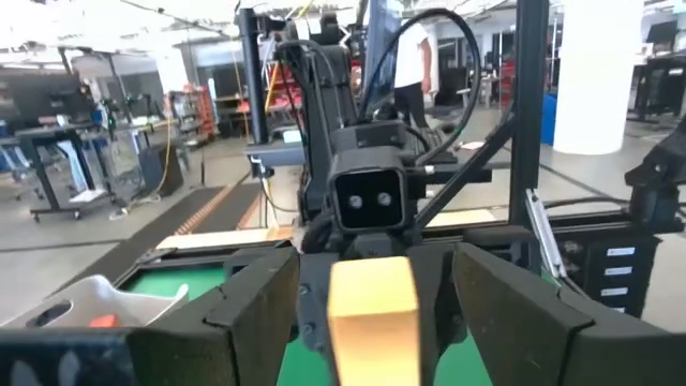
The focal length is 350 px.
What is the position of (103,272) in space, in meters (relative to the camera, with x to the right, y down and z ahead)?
(-1.700, 0.538, 2.408)

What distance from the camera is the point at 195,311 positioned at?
2.47 inches

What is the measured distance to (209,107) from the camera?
5.033 metres

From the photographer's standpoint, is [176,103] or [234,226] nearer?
[234,226]

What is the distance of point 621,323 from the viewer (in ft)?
0.195

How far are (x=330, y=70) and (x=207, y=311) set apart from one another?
1.193 ft

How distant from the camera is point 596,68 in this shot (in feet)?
11.954

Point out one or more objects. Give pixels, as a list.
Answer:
- block (369, 311)

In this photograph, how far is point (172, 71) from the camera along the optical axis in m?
4.656

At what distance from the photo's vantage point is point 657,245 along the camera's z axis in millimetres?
596

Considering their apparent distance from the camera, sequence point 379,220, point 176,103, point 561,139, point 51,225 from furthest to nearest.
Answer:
point 176,103, point 561,139, point 51,225, point 379,220

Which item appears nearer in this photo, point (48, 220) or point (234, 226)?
point (234, 226)

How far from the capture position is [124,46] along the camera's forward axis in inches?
170.50

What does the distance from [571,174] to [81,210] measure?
497.1 centimetres

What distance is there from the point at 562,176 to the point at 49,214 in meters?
5.298

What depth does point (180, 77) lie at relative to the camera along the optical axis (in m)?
4.728

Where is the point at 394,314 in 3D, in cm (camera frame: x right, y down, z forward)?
(1.6, 3.9, 11.3)

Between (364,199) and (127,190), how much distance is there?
4.528 meters
